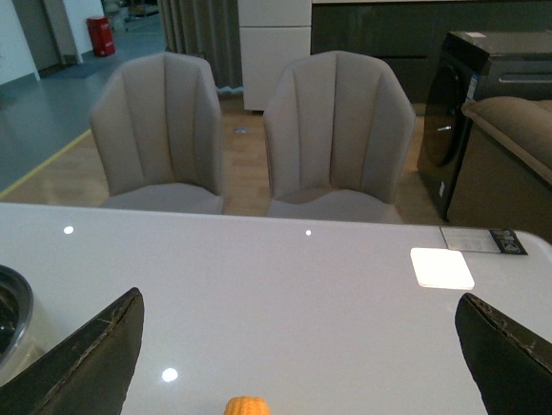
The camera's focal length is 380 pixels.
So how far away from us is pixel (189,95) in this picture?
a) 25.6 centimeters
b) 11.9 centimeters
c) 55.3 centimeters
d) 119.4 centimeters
d)

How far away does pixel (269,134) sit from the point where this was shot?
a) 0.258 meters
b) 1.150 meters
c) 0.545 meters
b)

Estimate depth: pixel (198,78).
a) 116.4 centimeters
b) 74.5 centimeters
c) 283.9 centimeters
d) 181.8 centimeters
a)

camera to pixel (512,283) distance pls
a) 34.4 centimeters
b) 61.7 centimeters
b)

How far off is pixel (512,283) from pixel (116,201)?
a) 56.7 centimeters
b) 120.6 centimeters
b)

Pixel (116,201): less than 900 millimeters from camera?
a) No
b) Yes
a)

